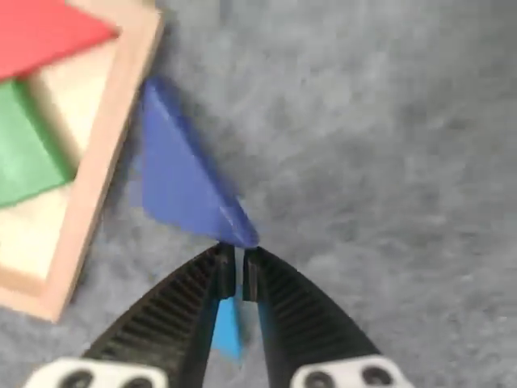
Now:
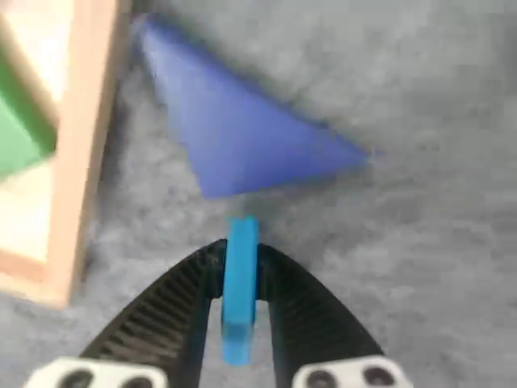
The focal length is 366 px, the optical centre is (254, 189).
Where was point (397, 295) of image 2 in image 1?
[349, 301]
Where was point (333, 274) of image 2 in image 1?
hidden
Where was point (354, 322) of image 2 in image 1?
on the gripper
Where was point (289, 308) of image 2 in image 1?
on the gripper
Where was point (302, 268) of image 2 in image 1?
on the gripper
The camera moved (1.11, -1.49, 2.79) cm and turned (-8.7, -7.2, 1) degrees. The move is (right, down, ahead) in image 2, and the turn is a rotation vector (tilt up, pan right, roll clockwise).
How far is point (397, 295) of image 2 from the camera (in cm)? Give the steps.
In image 1: (349, 301)
Lens distortion: small
Corrected for the turn = (349, 301) rotated by (8.7, 7.2, -1) degrees = (397, 244)
Parallax in y = 244 - 295 = -51 px
Pixels from centre = 244 - 189 = 55 px
Depth = (focal length · move down - pixels from centre · move ahead) / parallax = (366 · (-1.49) - 55 · 2.79) / (-51) = (-545.34 - 153.45) / (-51) = -698.79 / (-51) = 13.7 cm
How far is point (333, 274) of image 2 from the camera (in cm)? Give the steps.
In image 1: hidden, so can't triangulate
Estimated depth ≈ 13.2 cm
